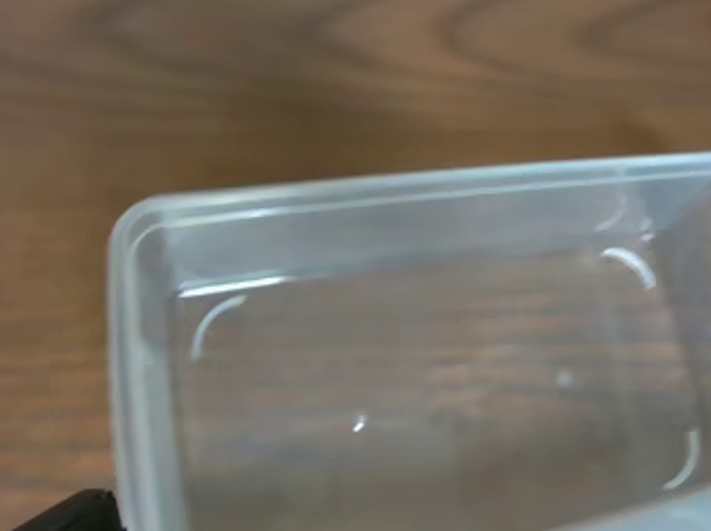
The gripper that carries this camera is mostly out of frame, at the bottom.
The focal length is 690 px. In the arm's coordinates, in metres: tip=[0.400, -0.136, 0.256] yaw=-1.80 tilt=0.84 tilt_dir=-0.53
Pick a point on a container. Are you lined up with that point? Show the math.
Container: pixel (475, 374)
Where the gripper would land if lowered straight down: (285, 508)
Offset right in the image ≈ 0.097 m
Offset up in the image ≈ 0.072 m
Image right, in the arm's axes = (cos(yaw), sin(yaw)) = (cos(-1.80), sin(-1.80)) = (-0.227, -0.974)
Image up, in the arm's axes = (-sin(yaw), cos(yaw)) = (0.974, -0.227)
Move = offset right · image right + offset up · image up = 0.097 · (-0.227, -0.974) + 0.072 · (0.974, -0.227) = (0.048, -0.111) m
Target = tip + move = (0.400, -0.136) + (0.048, -0.111) = (0.448, -0.247) m
Length of the move = √(0.048² + (-0.111)²) = 0.121 m
Lined up (within 0.02 m)? 0.121 ≥ 0.02, so no
